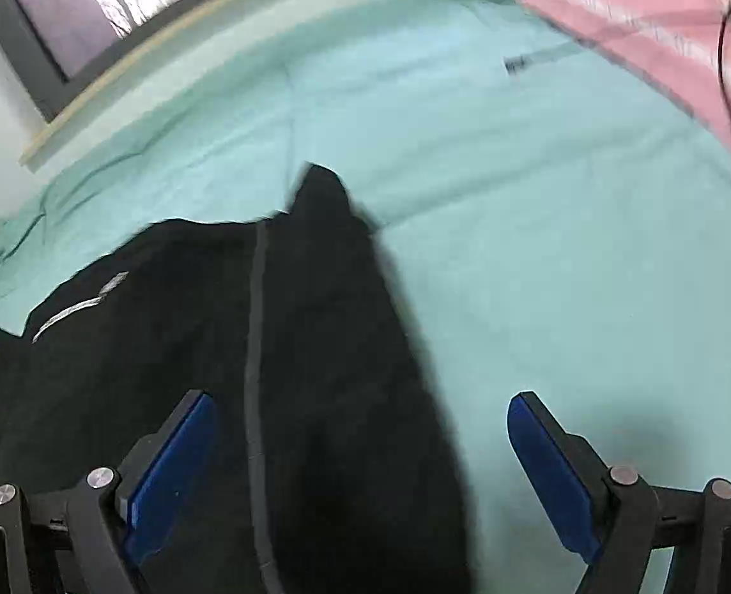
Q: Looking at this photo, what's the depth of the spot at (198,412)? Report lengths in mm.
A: about 96 millimeters
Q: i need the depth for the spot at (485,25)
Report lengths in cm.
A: about 52.6 centimeters
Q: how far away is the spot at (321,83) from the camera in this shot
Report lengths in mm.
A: about 597 millimeters
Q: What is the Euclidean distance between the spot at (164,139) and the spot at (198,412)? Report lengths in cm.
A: about 85.5 centimeters
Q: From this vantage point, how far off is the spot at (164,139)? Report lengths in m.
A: about 0.748 meters
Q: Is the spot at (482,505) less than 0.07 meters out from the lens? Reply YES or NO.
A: NO
